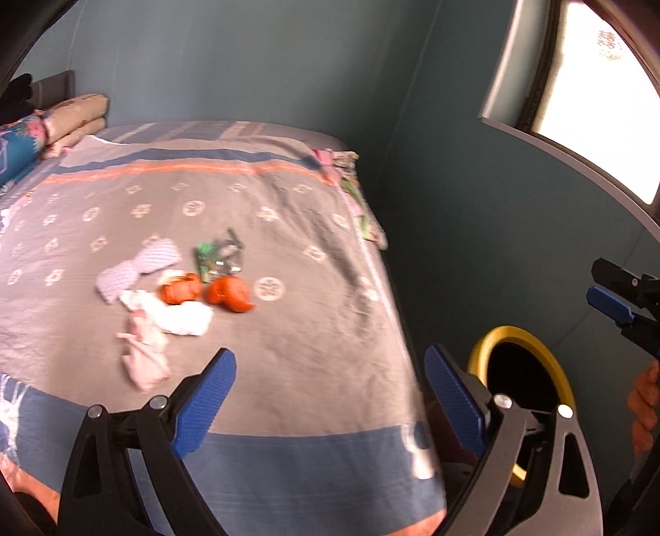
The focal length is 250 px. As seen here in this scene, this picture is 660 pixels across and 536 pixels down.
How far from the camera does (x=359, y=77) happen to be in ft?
3.751

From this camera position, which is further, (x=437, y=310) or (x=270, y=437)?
(x=437, y=310)

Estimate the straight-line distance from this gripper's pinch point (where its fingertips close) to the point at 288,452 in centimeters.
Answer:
16.8

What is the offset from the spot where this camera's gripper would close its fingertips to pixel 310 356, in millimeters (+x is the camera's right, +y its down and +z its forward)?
(-25, 60, 178)

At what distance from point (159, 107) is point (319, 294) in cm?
178.0

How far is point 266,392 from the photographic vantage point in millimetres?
260

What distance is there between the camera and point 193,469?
17.0 cm

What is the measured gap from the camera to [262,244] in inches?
17.31

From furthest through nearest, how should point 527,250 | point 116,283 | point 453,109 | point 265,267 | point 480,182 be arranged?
point 453,109
point 480,182
point 527,250
point 265,267
point 116,283

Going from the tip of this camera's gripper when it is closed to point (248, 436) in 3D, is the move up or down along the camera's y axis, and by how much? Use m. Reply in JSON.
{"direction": "down", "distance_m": 0.125}

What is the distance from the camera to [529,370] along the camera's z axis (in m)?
0.340

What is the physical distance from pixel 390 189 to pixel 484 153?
78.1 centimetres

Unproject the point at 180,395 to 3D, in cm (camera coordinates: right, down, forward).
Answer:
(-5.3, 4.1, 7.2)

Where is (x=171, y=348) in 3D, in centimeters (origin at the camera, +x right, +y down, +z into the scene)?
(-19.8, 8.4, 26.4)

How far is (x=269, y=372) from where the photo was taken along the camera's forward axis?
281 mm

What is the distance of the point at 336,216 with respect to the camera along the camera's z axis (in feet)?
1.703

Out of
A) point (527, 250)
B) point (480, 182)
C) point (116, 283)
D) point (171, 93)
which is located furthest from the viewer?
point (171, 93)

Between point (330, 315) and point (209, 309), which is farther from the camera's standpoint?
point (330, 315)

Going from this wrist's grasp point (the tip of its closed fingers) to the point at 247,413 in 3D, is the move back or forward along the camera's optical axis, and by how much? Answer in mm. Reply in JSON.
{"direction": "forward", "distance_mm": 104}

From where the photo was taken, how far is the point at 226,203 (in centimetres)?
48.0

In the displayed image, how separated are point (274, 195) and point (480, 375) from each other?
527mm

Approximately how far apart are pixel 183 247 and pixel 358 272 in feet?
1.005

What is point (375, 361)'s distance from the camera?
1.045 feet

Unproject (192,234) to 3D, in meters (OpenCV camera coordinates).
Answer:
(-0.251, -0.083, 0.409)

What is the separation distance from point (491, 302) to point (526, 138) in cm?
48.4

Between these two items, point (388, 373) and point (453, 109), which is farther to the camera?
point (453, 109)

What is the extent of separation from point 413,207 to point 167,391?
3.813ft
